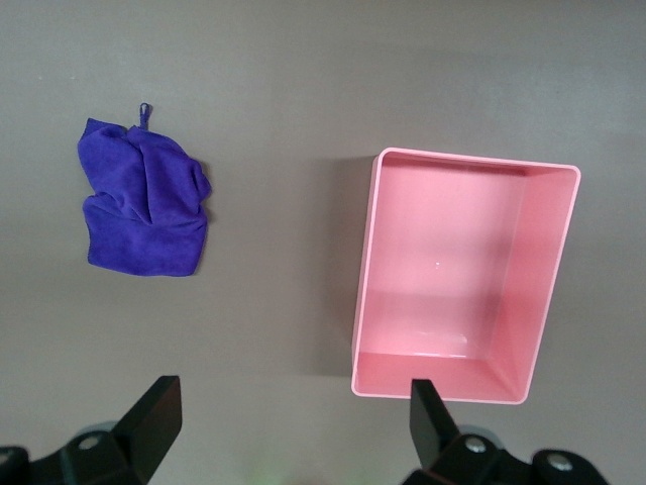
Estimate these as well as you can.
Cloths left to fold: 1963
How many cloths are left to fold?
1963 cloths
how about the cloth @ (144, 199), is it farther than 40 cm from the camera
Yep
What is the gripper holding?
The gripper isn't holding anything.
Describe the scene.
A crumpled purple-blue cloth with a small loop lies on the left of a plain grey surface. A pink rectangular bin with nothing in it sits on the right. Two black gripper fingers reach in from the bottom edge.
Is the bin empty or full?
It's empty.
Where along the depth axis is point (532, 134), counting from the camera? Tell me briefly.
Roughly 54.1 cm from the viewpoint.
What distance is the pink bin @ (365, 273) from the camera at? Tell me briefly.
Somewhere near 49.2 cm.
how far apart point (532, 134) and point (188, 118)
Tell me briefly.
Around 47.4 cm.
